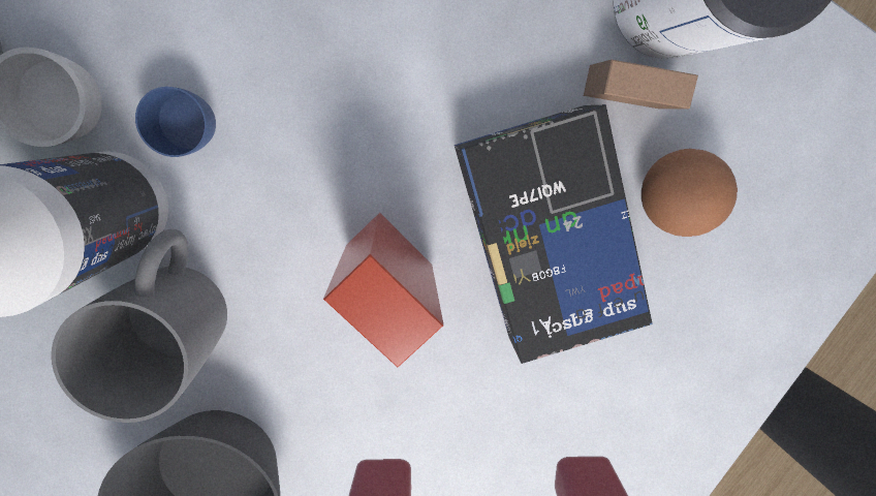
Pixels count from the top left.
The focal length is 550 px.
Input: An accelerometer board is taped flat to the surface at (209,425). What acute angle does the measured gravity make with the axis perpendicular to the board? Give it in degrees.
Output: 75 deg
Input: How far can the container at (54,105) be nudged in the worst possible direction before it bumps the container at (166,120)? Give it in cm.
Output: 3 cm
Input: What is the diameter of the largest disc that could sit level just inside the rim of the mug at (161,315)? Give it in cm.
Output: 7 cm
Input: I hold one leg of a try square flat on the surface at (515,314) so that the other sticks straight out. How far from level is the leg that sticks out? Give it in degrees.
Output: 90 deg
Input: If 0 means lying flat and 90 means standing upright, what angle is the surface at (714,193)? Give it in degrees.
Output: 8 deg
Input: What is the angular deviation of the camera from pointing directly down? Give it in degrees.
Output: 14 deg
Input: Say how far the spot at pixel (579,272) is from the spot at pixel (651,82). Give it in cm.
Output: 12 cm
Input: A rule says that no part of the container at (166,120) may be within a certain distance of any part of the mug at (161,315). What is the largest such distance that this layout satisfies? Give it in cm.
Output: 4 cm
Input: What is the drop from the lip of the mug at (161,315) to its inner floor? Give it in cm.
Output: 8 cm
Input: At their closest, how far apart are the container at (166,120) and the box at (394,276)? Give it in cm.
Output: 11 cm
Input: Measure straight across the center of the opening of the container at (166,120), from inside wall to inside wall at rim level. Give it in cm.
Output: 4 cm
